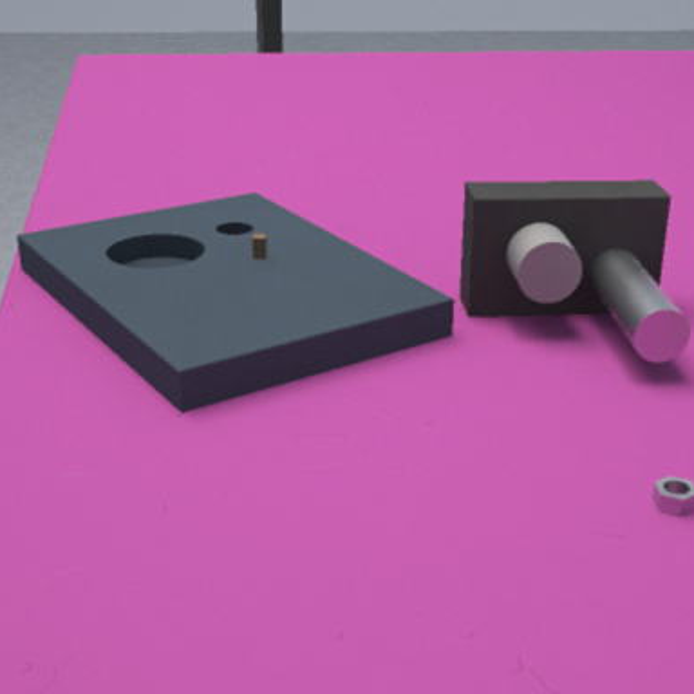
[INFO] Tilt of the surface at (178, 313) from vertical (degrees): 90
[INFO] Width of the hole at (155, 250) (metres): 0.044
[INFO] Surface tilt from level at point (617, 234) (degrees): 90
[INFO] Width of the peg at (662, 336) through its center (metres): 0.023
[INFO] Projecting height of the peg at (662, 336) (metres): 0.068
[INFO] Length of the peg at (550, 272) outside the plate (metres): 0.024
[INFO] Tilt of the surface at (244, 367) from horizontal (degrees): 90
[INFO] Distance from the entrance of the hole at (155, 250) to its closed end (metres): 0.012
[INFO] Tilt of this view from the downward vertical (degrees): 65
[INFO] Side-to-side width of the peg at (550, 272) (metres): 0.028
